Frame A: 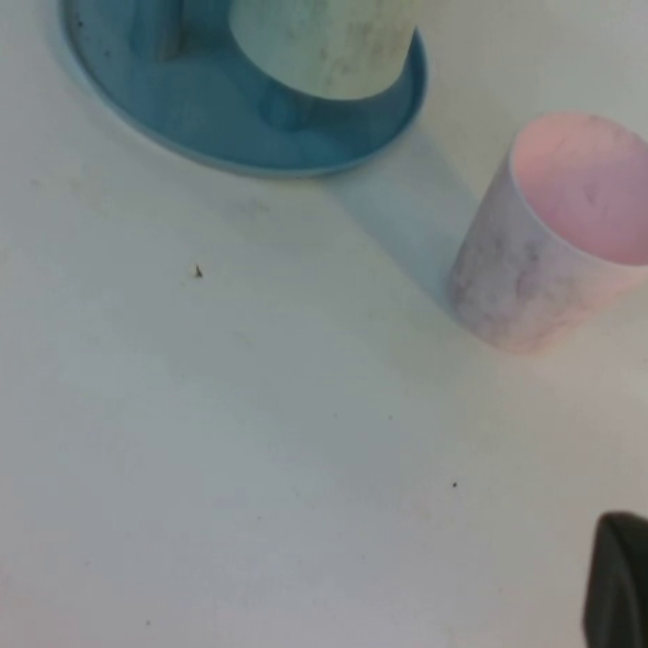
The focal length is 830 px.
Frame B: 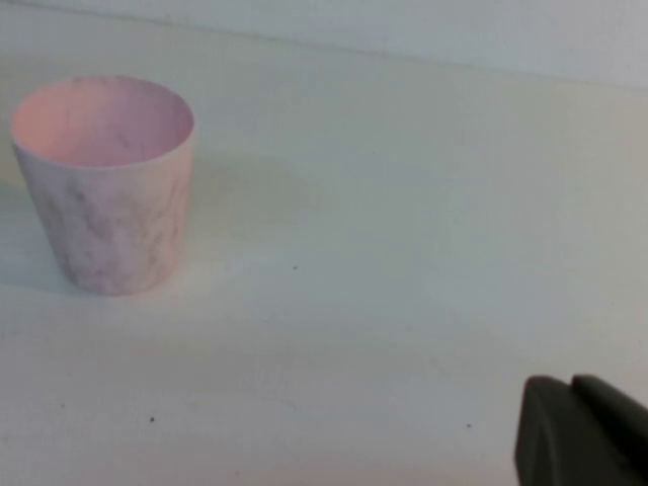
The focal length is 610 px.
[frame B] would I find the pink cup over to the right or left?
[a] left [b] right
[a] left
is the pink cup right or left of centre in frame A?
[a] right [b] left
[a] right
